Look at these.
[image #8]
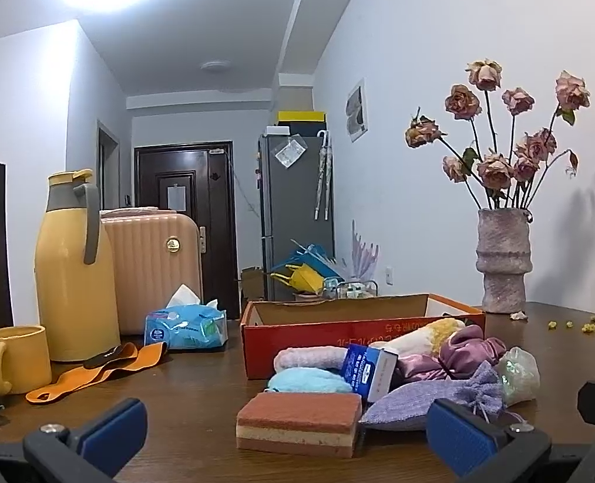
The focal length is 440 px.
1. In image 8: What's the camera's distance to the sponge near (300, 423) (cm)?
33 centimetres
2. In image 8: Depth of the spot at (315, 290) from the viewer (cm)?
299 centimetres
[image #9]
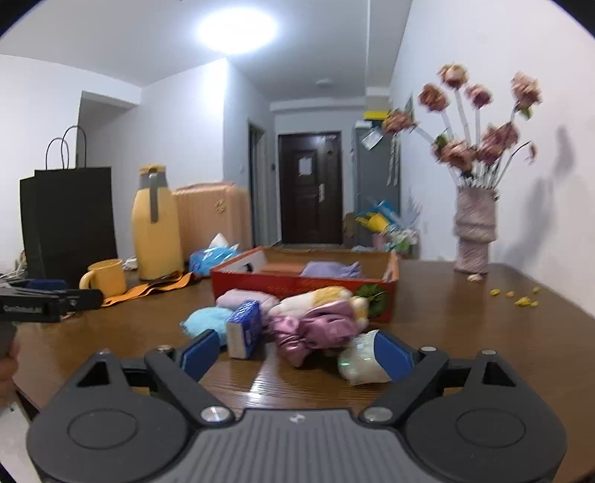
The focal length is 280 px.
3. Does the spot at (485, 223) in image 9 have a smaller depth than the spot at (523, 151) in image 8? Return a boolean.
true
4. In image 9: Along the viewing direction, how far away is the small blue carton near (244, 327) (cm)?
33 centimetres
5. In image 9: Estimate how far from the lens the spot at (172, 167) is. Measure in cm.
298 centimetres
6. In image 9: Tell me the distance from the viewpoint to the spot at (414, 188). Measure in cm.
229 centimetres
